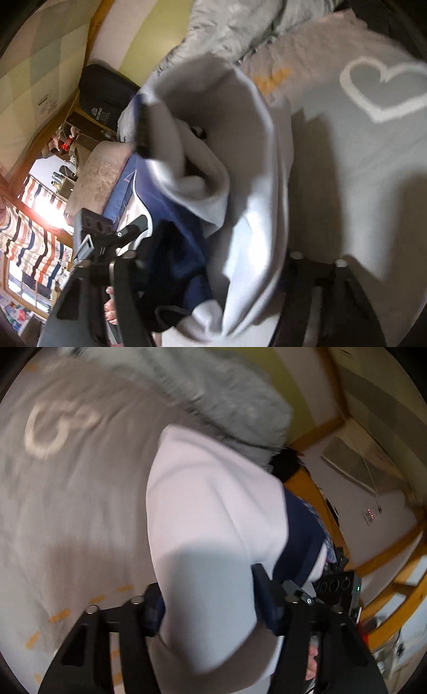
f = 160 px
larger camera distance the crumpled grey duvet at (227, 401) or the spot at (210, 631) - the crumpled grey duvet at (227, 401)
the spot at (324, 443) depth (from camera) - 953 mm
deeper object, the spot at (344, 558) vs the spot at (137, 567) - the spot at (344, 558)
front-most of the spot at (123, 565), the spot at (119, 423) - the spot at (123, 565)
